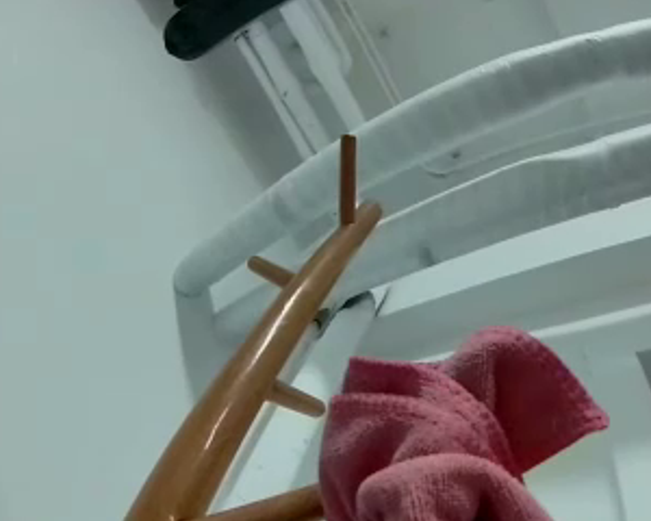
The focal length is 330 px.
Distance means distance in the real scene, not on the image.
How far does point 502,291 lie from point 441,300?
4.90 inches

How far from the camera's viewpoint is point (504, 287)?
57.0 cm

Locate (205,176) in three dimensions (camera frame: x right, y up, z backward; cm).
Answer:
(-35.8, 25.5, -104.4)

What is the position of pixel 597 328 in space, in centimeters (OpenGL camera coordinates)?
(47.6, -8.9, -44.6)

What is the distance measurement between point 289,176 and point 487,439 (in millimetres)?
628

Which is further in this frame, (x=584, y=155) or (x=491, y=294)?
(x=491, y=294)

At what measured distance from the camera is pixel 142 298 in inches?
30.77

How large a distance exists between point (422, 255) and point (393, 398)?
48.3cm

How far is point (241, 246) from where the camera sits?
2.433ft

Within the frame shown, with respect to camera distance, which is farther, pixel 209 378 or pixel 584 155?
pixel 209 378

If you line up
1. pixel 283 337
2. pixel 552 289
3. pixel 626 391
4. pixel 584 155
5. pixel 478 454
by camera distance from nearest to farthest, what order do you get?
pixel 478 454, pixel 283 337, pixel 626 391, pixel 584 155, pixel 552 289

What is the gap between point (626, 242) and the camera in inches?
17.10

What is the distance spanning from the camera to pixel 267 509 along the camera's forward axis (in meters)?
0.114

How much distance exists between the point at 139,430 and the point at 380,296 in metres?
0.616

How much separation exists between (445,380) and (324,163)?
550mm

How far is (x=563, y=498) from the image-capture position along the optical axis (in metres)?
0.263

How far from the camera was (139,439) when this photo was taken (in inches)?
25.11

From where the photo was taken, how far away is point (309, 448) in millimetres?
471

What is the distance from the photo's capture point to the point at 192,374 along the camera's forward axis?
2.598 feet

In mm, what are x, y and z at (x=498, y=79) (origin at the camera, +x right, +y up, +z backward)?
(226, 281, -441)

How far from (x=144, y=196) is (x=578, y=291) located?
3.351 feet

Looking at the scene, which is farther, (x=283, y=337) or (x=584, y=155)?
(x=584, y=155)

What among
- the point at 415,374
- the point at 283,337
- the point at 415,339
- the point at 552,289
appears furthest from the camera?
the point at 415,339
